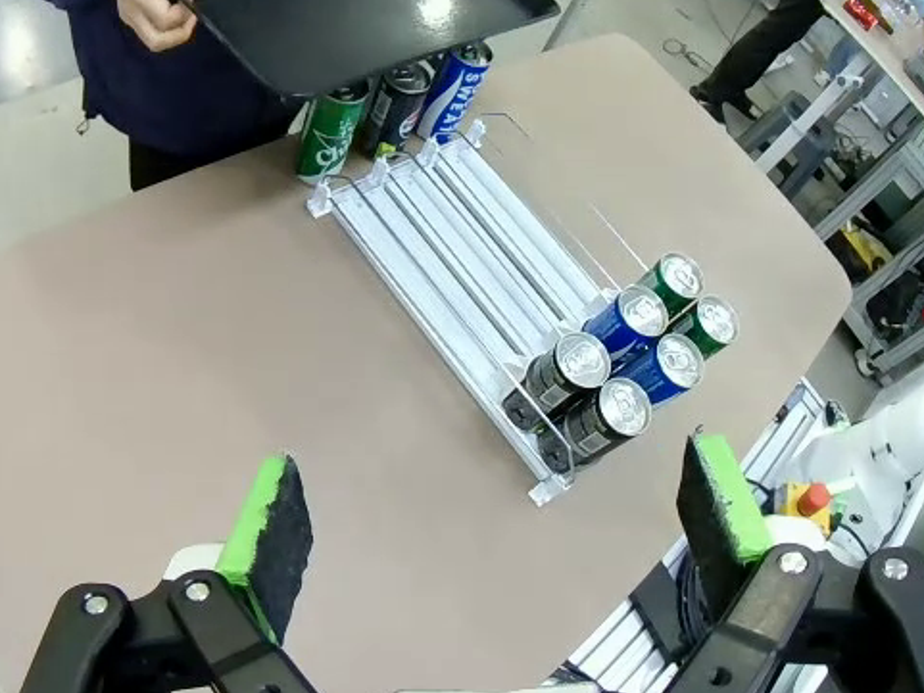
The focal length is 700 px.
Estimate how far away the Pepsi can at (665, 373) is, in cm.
61.1
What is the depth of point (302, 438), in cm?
58.0
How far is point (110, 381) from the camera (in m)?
0.55
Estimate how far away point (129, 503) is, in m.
0.50
